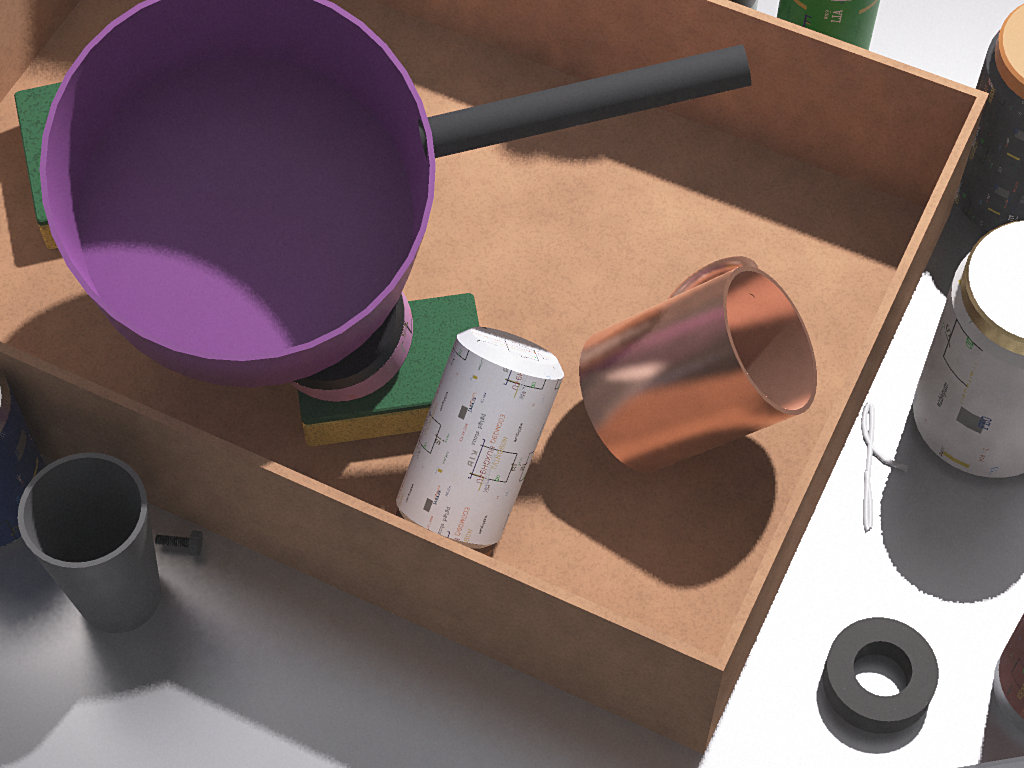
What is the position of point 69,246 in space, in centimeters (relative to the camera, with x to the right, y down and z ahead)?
(-23.2, -7.2, 102.2)

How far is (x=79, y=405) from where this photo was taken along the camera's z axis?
41.93 inches

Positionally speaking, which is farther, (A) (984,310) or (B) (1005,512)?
(B) (1005,512)

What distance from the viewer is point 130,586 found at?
104.8 centimetres

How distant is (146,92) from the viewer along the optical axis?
1.107 m

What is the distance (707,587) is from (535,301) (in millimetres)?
216

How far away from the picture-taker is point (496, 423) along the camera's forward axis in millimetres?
1048

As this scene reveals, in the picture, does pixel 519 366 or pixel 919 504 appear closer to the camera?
pixel 519 366

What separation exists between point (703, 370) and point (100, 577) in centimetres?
33.8

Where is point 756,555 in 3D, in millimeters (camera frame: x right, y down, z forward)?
(140, 98, 1119)

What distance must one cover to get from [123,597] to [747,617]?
1.108 feet

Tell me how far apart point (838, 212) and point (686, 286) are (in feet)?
0.479

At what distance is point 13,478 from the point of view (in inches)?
42.56

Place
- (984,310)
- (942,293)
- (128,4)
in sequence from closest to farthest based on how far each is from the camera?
1. (984,310)
2. (942,293)
3. (128,4)

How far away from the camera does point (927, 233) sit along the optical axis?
43.81 inches

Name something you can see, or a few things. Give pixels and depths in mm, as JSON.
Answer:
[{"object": "jar", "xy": [479, 437], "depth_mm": 1050}, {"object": "cup", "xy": [90, 527], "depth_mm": 1086}]

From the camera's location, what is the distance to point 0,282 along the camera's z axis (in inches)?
47.91

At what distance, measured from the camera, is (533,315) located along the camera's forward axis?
1202 millimetres
